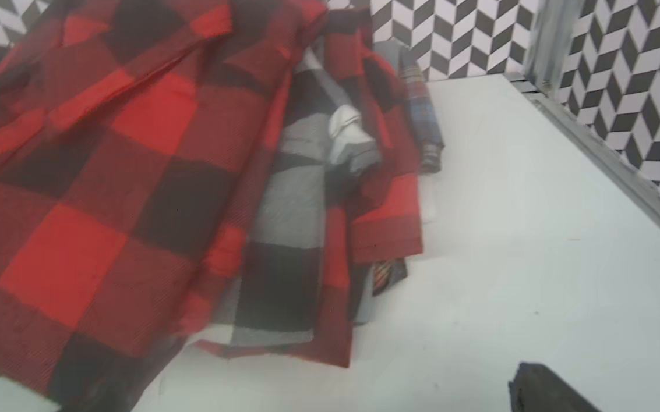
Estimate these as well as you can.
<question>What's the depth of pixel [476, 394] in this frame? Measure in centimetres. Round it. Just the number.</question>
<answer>22</answer>
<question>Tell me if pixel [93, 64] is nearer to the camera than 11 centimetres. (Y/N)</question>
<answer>N</answer>
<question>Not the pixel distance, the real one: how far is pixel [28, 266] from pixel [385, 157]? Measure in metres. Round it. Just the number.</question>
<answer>0.16</answer>
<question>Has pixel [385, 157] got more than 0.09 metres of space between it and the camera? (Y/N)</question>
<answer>Y</answer>
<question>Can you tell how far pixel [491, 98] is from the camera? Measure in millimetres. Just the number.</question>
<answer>444</answer>
